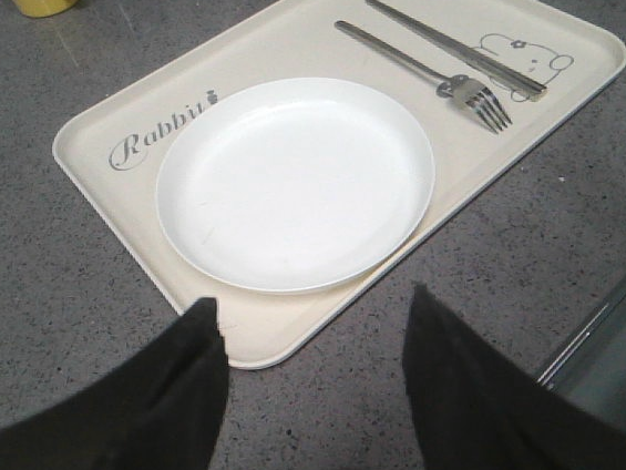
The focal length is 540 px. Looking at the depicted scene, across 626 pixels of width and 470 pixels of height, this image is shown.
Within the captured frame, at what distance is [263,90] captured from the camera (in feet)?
1.346

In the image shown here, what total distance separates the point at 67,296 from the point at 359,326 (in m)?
0.182

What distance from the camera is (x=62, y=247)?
1.200ft

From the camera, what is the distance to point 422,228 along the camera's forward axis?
33.6 centimetres

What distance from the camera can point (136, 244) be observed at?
0.356 meters

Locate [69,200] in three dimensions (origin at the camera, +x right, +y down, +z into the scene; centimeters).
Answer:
(-17.3, -2.5, 39.0)

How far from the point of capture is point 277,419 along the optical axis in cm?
28.5

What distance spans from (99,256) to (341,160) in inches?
6.83

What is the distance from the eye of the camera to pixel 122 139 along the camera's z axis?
0.418m

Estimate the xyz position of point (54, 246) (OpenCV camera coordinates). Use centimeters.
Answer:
(-17.2, 0.7, 36.7)

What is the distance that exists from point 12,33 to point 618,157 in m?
0.541

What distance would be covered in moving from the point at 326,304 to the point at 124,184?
0.177 metres

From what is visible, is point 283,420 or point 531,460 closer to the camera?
point 531,460

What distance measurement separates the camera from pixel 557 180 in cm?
35.0

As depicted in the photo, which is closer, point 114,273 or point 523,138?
point 114,273

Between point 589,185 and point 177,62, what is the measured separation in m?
0.327

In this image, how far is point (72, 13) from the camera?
0.535m

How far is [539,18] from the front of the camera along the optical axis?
0.443m

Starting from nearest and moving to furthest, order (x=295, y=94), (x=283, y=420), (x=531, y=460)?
1. (x=531, y=460)
2. (x=283, y=420)
3. (x=295, y=94)

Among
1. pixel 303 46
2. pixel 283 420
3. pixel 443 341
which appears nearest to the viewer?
pixel 443 341

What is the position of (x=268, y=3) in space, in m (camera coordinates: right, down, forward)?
(-0.042, -0.218, 0.506)

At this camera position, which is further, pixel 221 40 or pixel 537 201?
pixel 221 40

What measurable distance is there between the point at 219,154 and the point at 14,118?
0.623ft
